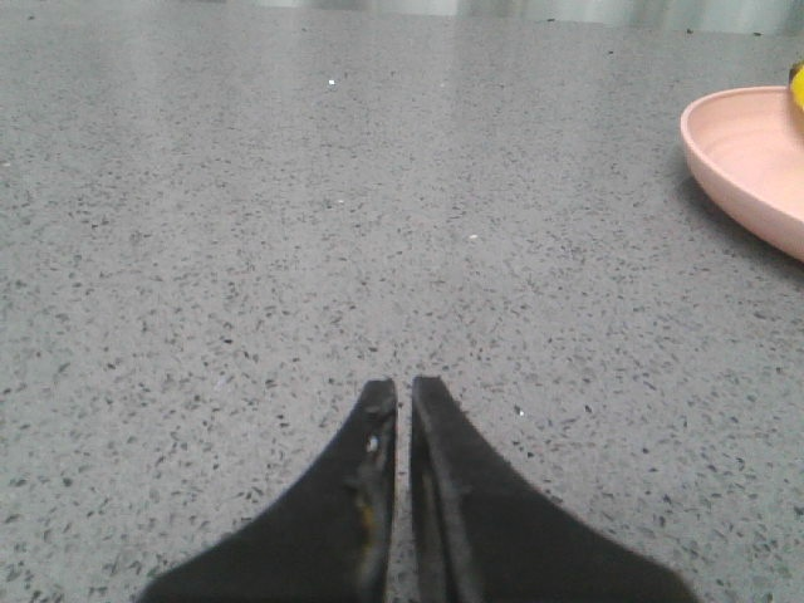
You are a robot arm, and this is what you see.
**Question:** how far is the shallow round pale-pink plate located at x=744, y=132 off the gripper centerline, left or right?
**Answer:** 192 mm right

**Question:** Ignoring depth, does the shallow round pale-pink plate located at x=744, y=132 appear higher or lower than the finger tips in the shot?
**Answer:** higher

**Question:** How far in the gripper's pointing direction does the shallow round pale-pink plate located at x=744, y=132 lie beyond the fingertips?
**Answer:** 250 mm

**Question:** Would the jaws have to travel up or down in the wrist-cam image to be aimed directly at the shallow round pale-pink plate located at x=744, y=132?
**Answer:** up

